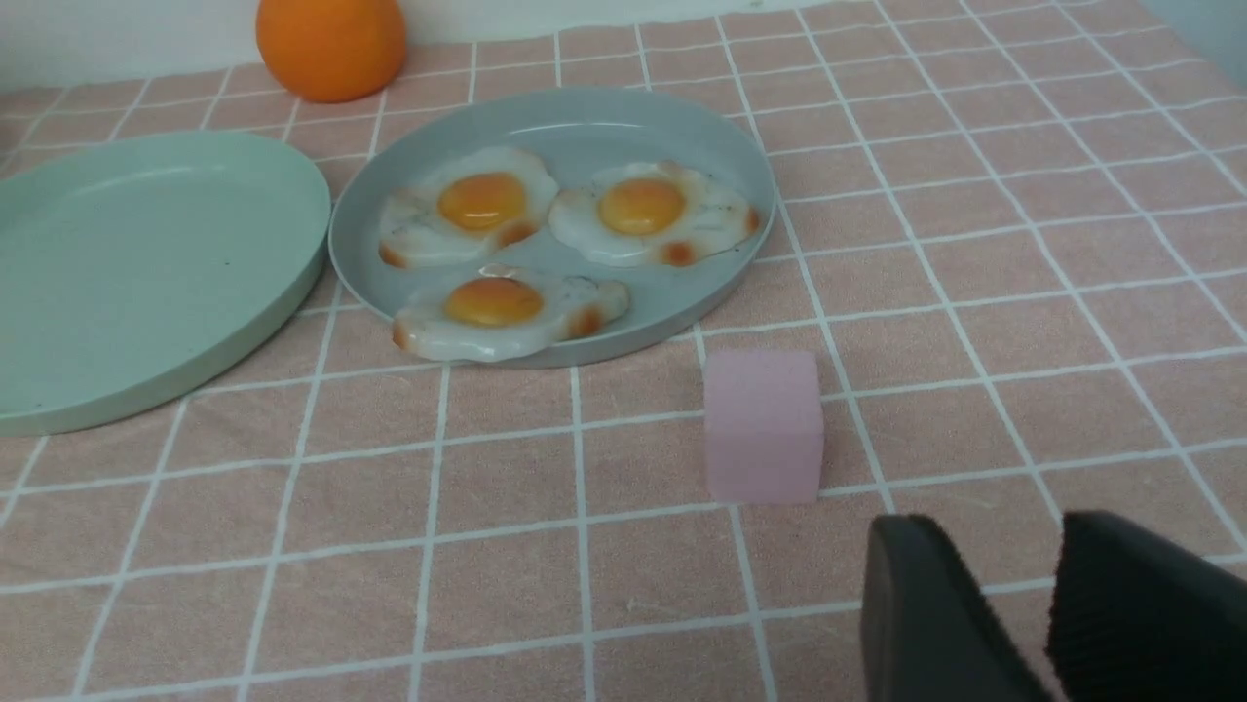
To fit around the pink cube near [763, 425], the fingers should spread 3.3 centimetres.
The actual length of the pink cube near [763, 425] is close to 4.7 centimetres.
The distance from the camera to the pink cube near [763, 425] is 25.0 centimetres.
